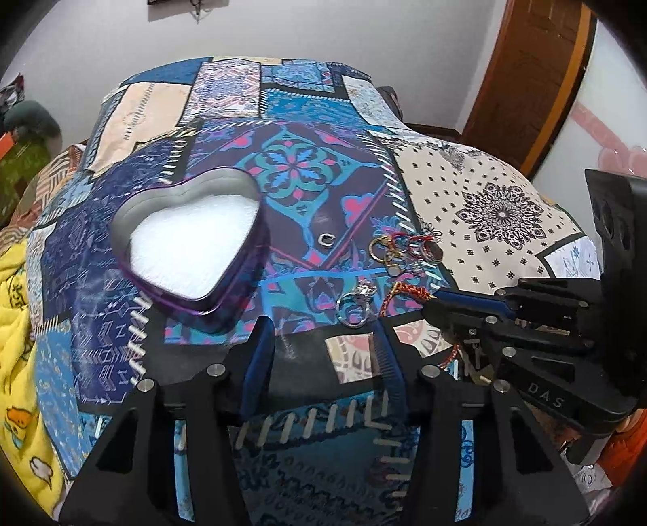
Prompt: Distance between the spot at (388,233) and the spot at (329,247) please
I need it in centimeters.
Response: 5.5

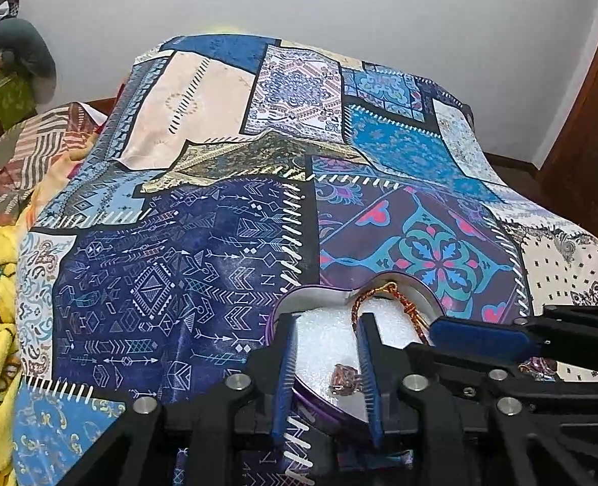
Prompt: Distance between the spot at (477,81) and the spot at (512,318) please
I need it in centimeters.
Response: 164.8

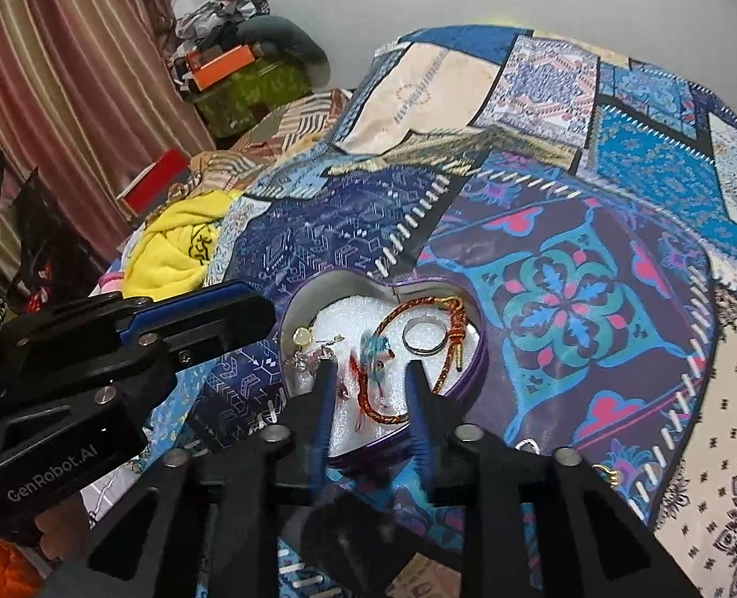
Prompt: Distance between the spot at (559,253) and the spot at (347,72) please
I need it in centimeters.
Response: 163.0

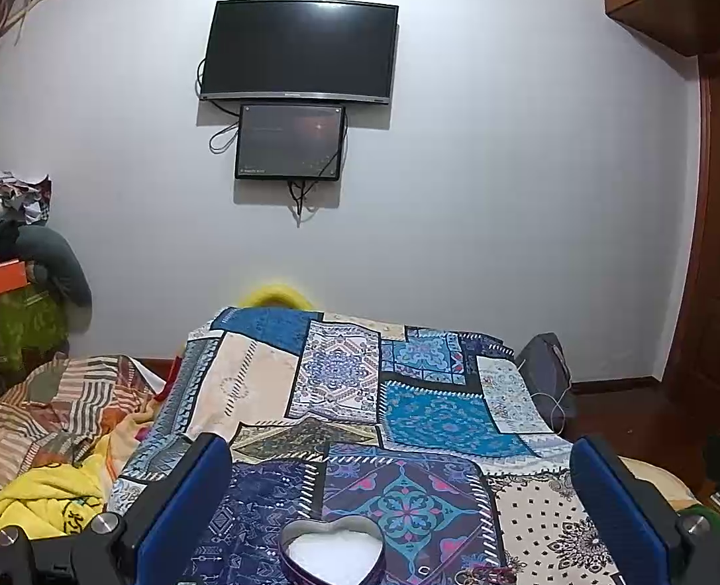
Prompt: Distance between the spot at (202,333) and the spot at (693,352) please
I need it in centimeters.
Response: 224.9

